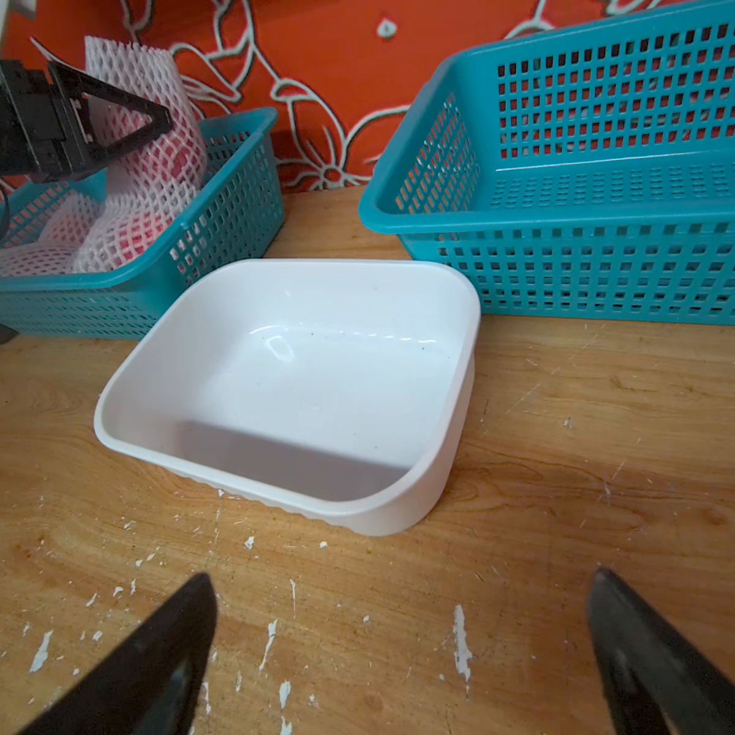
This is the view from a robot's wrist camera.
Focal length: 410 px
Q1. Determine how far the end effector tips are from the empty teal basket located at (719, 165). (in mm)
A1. 437 millimeters

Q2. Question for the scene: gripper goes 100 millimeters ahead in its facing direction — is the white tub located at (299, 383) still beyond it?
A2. yes

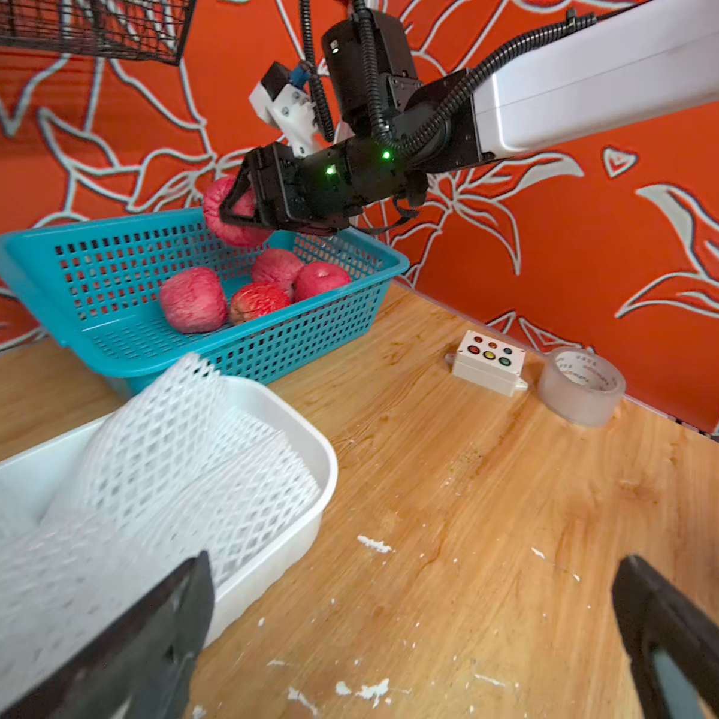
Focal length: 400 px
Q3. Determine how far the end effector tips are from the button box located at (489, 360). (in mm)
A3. 416 millimeters

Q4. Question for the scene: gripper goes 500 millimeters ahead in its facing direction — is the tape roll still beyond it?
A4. no

